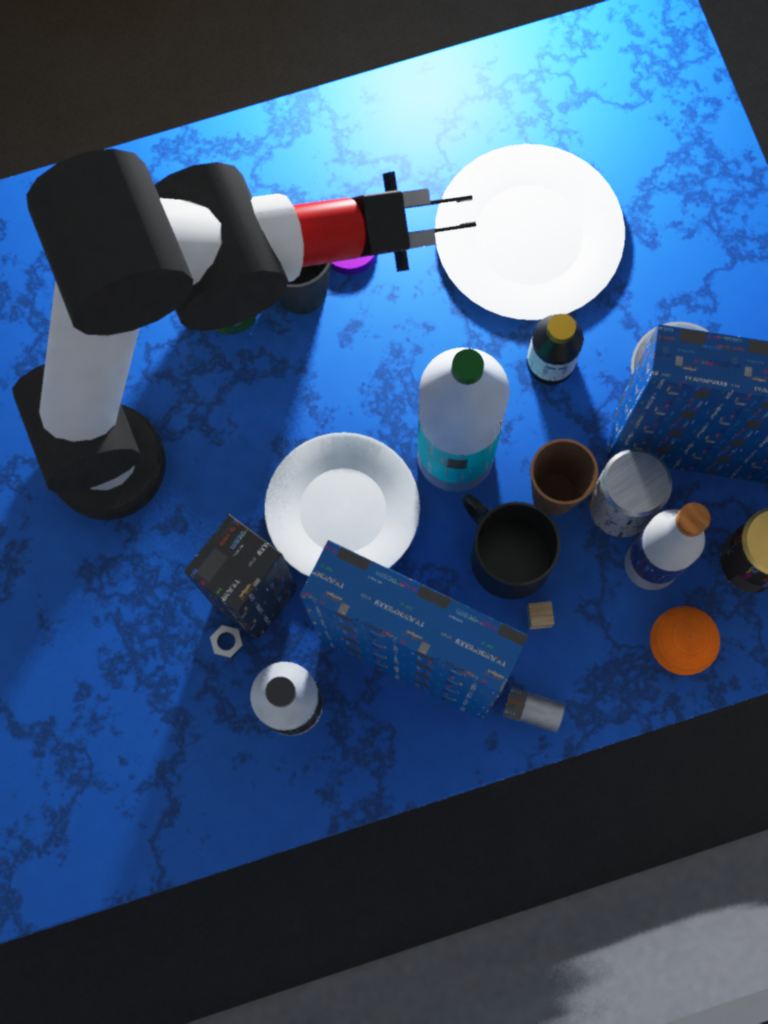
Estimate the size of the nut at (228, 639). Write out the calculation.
Actual span ≈ 3.6 cm
Edges: (215, 654), (238, 630)
Apparent span = √((238 - 215)² + (654 - 630)²) = 33 px
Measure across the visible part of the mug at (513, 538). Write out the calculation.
Actual span ≈ 10.7 cm
Edges: (508, 502), (521, 597)
Apparent span = √((521 - 508)² + (597 - 502)²) = 96 px
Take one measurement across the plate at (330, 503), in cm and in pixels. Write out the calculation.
Actual span ≈ 17.3 cm
Edges: (265, 510), (418, 494)
Apparent span = √((418 - 265)² + (510 - 494)²) = 154 px
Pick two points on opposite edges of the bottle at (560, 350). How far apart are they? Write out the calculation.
Actual span ≈ 5.3 cm
Edges: (531, 342), (578, 355)
Apparent span = √((578 - 531)² + (355 - 342)²) = 49 px
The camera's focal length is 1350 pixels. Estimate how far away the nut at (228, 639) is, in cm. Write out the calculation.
Depth = focal length · actual span / apparent span = 1350 · 3.6 / 33 = 147.3 cm
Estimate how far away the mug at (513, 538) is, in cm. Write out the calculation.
Depth = focal length · actual span / apparent span = 1350 · 10.7 / 96 = 150.5 cm
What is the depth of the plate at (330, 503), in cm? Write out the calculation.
Depth = focal length · actual span / apparent span = 1350 · 17.3 / 154 = 151.7 cm
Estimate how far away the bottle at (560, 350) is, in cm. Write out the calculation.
Depth = focal length · actual span / apparent span = 1350 · 5.3 / 49 = 146.0 cm
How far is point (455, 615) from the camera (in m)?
1.196
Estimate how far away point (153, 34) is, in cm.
254.6
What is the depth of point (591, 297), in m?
1.573
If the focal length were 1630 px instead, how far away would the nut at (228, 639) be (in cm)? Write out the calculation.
Depth = focal length · actual span / apparent span = 1630 · 3.6 / 33 = 177.8 cm
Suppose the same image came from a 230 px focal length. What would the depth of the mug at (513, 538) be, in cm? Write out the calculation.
Depth = focal length · actual span / apparent span = 230 · 10.7 / 96 = 25.6 cm
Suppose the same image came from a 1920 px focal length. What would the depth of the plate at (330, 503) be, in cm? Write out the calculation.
Depth = focal length · actual span / apparent span = 1920 · 17.3 / 154 = 215.7 cm
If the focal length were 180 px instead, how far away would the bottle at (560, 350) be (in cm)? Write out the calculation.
Depth = focal length · actual span / apparent span = 180 · 5.3 / 49 = 19.5 cm
